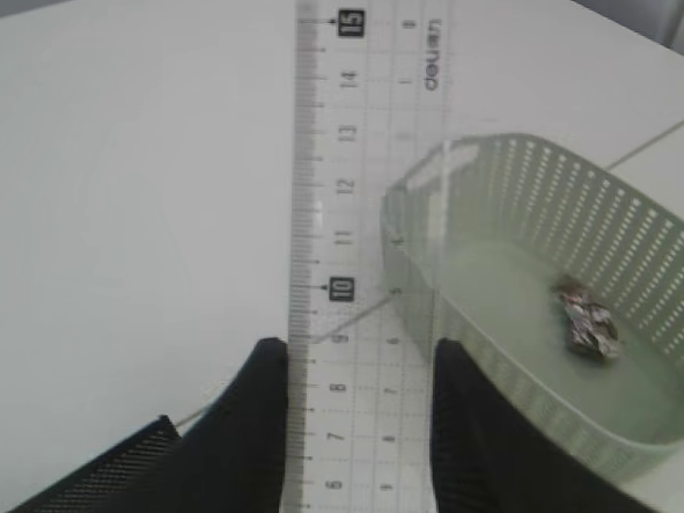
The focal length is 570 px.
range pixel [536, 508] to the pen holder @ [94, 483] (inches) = 8
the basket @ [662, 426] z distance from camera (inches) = 14
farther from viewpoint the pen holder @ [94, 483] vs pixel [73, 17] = pixel [73, 17]
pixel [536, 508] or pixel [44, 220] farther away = pixel [44, 220]
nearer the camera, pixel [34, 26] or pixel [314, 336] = pixel [314, 336]
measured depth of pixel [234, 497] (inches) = 3
